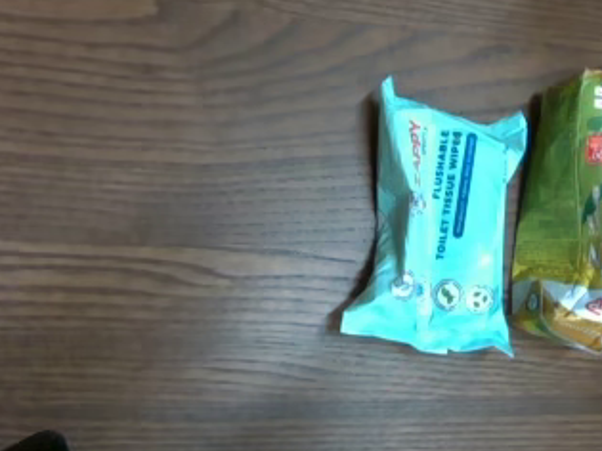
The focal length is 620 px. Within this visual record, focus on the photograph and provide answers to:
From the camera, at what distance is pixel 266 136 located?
31.3cm

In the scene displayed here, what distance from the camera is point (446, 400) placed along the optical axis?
0.986 ft

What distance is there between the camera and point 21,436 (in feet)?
0.922

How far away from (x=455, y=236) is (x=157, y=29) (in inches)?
6.90

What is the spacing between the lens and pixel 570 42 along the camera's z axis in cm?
34.1

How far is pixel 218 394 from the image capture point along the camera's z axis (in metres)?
0.291

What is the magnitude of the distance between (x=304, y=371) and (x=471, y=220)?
0.106 m

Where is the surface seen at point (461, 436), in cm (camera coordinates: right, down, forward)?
(8.0, 10.5, 29.8)

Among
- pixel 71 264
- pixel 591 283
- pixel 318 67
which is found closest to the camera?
pixel 591 283

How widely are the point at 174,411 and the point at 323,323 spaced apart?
7.8cm

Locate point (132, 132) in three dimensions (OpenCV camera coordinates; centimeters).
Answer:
(-7.8, -4.3, 30.7)

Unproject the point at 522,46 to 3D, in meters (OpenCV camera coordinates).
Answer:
(0.124, -0.100, 0.337)

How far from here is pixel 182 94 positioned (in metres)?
0.312

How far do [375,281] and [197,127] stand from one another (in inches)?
4.49

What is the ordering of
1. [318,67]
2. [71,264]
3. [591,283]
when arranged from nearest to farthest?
[591,283]
[71,264]
[318,67]

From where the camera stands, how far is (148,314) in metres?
0.294

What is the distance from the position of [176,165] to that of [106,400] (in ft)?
0.366

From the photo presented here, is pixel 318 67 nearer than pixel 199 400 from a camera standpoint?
No

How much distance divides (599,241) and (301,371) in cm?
15.3

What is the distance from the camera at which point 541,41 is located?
0.339 meters

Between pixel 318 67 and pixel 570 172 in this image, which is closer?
pixel 570 172

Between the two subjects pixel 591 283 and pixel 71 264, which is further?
pixel 71 264

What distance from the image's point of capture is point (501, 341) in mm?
282
